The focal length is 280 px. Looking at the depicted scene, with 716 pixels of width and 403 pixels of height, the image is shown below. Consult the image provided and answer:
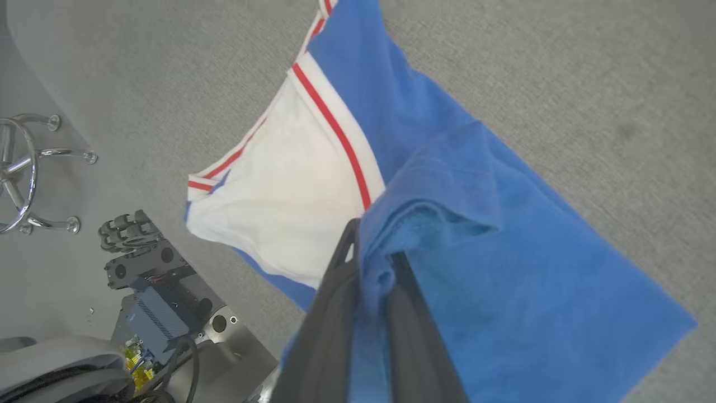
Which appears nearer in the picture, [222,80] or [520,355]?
[520,355]

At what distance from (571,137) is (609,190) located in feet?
0.114

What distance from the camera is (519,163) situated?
0.152 m

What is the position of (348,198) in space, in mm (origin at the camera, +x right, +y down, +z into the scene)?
(-6, -1, 172)

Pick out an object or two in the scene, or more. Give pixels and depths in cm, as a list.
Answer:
- sleeve [279, 207]: 18.0 cm

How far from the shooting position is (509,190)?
0.149 m

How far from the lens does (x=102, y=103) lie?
22.8 centimetres

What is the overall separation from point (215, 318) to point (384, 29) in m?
0.466

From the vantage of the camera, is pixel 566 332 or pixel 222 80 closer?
pixel 566 332

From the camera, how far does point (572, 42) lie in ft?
0.500

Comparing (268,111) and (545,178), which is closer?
(545,178)

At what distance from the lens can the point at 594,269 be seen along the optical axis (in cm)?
14.8

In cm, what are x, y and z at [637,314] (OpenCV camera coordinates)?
(15.2, 6.2, 14.3)

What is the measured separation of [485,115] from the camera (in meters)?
0.158

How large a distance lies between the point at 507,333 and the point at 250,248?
0.165 meters

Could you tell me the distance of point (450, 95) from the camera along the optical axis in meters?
0.162

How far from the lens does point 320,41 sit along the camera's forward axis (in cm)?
16.6

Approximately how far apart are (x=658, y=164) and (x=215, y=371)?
444 mm
